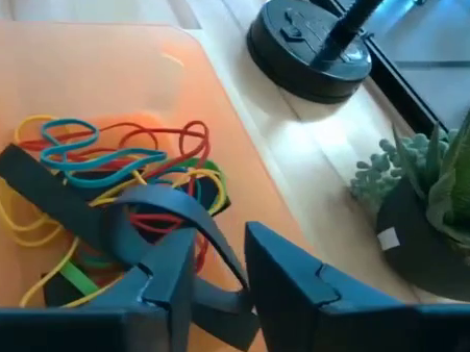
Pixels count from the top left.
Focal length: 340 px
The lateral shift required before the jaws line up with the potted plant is 0.12 m right.
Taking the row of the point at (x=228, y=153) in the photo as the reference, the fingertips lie below it.
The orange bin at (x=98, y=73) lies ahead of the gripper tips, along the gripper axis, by 0.13 m.
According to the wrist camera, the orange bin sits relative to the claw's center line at 0.04 m up.
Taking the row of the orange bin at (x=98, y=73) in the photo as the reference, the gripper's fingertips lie below it.
